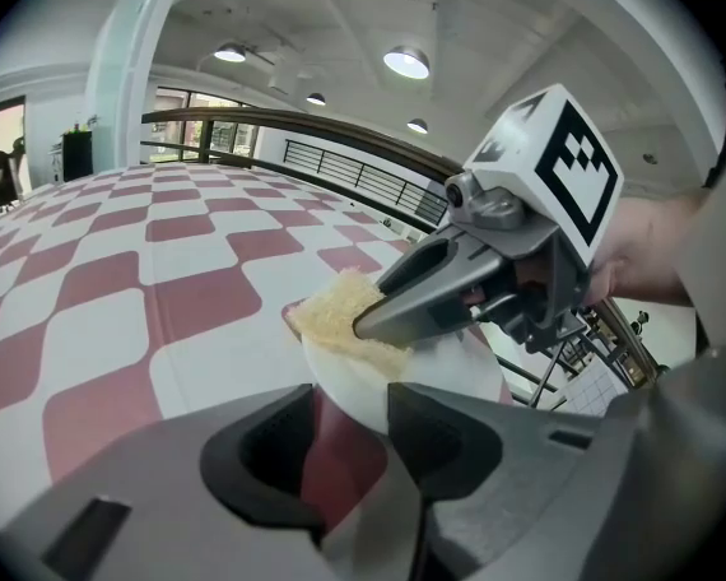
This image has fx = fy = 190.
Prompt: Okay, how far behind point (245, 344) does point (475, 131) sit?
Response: Around 377.9 cm

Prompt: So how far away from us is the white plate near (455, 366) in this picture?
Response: Around 13.9 cm

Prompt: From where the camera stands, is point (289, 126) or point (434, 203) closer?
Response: Point (289, 126)

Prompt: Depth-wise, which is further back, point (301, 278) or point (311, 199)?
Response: Point (311, 199)

